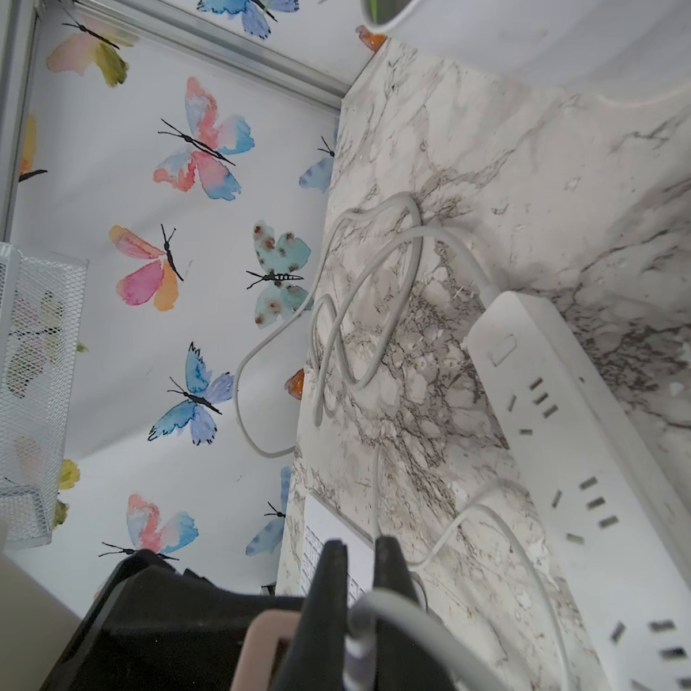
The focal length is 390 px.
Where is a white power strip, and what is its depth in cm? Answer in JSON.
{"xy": [675, 629], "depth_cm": 11.3}
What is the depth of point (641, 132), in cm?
16.5
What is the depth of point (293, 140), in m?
0.600
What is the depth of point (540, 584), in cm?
18.2
